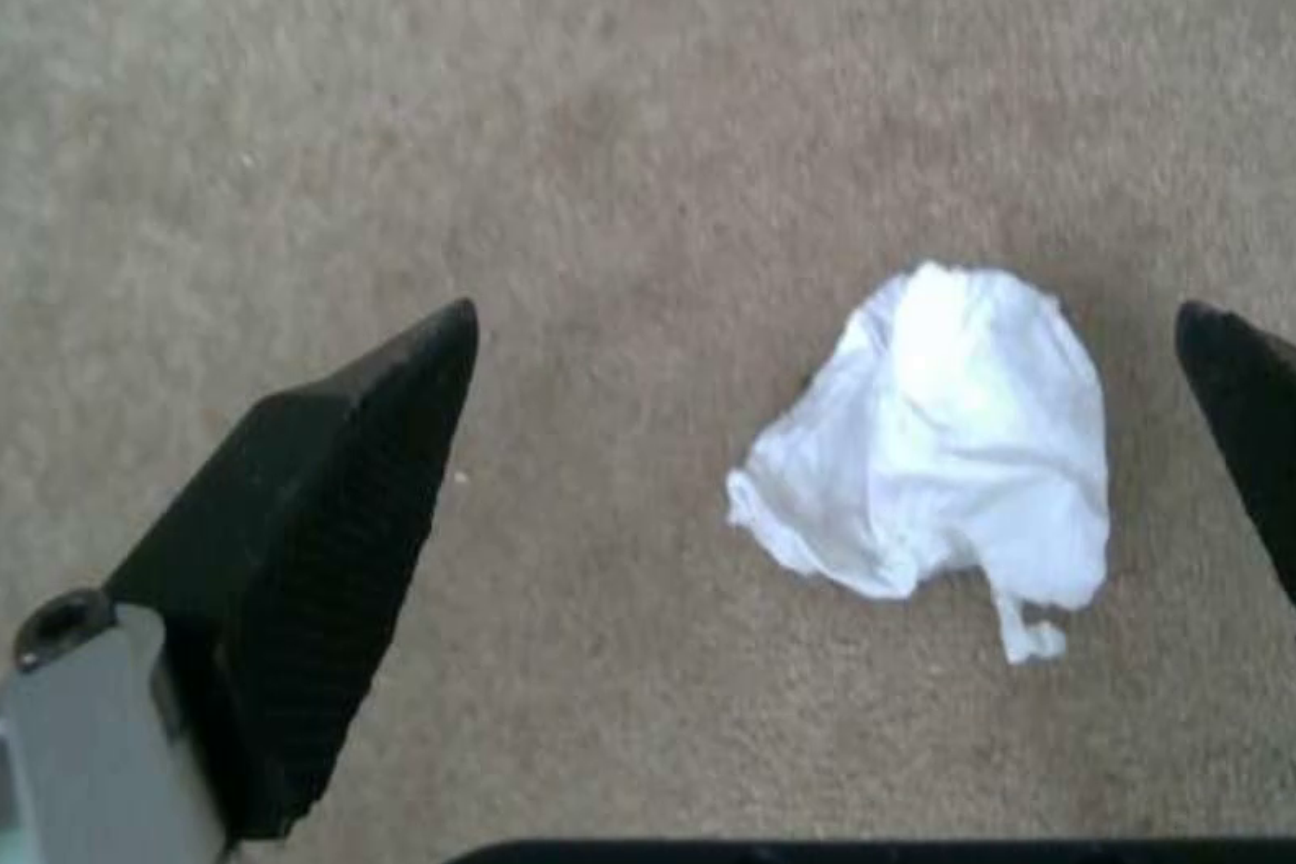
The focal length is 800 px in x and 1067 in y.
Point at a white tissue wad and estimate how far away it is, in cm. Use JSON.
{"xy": [935, 440], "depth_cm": 21.1}
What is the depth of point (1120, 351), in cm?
23.8
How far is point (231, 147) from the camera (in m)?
0.274
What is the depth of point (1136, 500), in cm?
22.9
